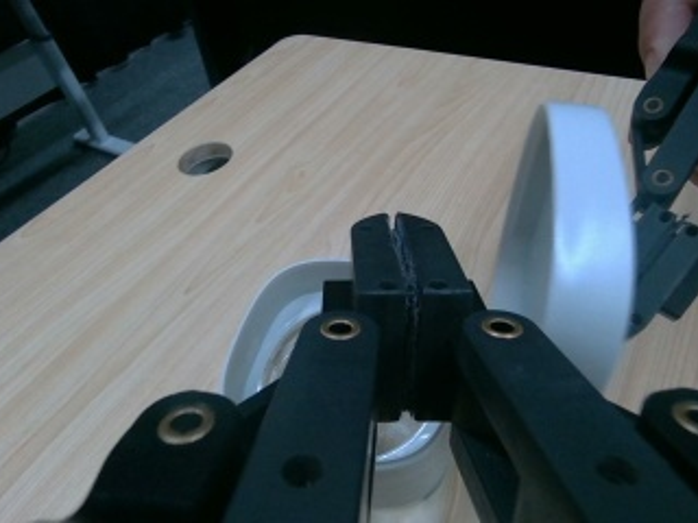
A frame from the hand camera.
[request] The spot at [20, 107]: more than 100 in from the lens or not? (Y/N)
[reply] N
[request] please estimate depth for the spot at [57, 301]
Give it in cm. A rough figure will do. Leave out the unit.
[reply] 34
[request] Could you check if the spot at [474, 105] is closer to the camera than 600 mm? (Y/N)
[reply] Y
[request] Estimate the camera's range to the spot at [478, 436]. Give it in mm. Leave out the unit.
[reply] 78
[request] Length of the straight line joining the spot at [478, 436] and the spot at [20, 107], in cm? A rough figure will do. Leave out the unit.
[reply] 187
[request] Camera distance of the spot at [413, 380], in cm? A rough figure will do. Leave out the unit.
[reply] 9
